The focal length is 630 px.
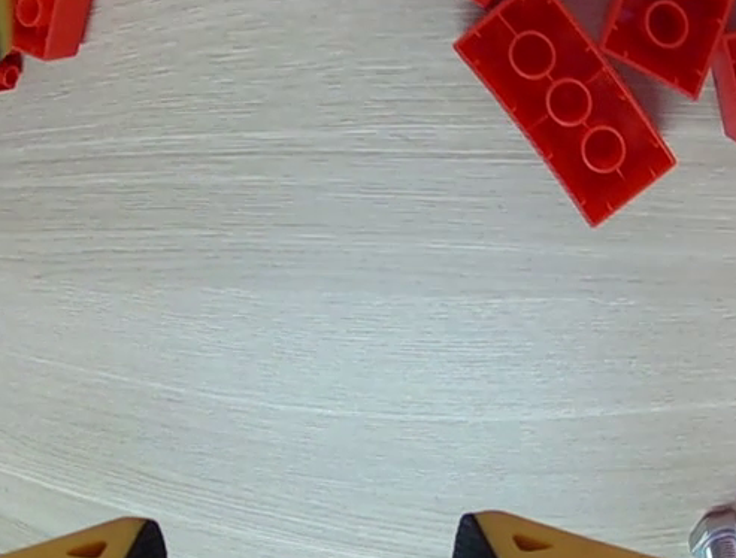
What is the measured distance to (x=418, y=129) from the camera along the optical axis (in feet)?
0.631

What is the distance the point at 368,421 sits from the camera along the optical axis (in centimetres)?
23.7

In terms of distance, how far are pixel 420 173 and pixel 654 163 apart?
2.94 inches

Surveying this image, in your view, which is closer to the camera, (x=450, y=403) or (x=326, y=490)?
(x=450, y=403)

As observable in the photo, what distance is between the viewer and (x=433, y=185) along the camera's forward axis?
0.648 feet

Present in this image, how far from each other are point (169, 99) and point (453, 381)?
0.465ft

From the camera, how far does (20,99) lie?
224mm

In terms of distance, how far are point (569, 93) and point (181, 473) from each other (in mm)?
230

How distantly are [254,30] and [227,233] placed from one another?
2.86 inches

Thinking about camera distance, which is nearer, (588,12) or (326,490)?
(588,12)

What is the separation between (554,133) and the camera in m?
0.163

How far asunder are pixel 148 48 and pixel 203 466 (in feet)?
0.589

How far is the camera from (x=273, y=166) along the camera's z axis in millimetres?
209

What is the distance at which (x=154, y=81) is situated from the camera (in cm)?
20.7

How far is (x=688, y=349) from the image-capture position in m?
0.195

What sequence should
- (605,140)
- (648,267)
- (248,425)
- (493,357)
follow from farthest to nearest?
(248,425) > (493,357) > (648,267) > (605,140)

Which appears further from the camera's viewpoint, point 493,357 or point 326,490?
point 326,490

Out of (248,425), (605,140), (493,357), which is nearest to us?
(605,140)

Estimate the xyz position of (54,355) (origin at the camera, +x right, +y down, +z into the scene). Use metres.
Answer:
(-0.147, 0.039, 0.270)

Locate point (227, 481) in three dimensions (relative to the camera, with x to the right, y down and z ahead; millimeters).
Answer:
(-61, 92, 269)

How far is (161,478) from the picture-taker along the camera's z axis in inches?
11.02

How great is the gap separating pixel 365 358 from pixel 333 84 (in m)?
0.097

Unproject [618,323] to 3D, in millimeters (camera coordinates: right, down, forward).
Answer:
(85, 16, 199)
